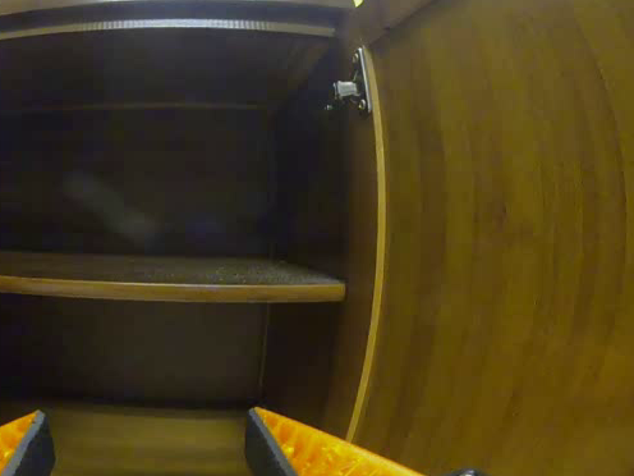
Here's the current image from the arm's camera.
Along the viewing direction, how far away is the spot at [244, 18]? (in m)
0.236 m
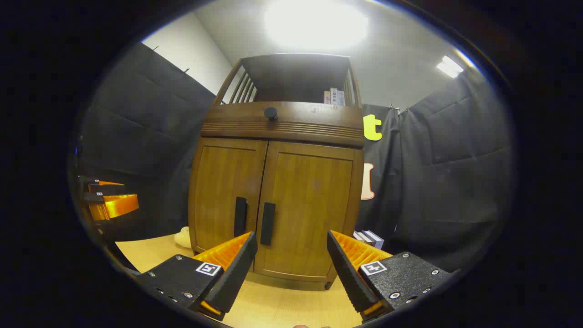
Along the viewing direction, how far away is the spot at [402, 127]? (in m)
0.858 m
